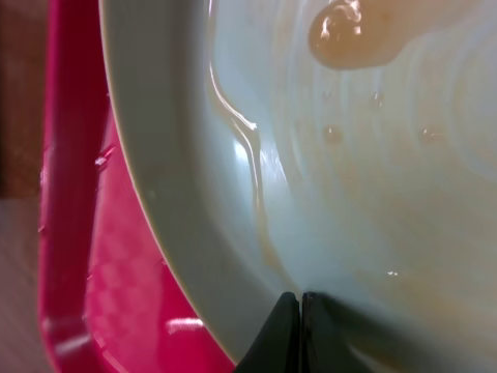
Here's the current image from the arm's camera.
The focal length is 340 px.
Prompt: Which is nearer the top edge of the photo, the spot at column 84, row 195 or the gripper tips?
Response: the spot at column 84, row 195

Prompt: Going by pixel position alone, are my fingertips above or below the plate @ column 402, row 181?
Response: below

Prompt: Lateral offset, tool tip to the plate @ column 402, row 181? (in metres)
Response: right 0.024 metres

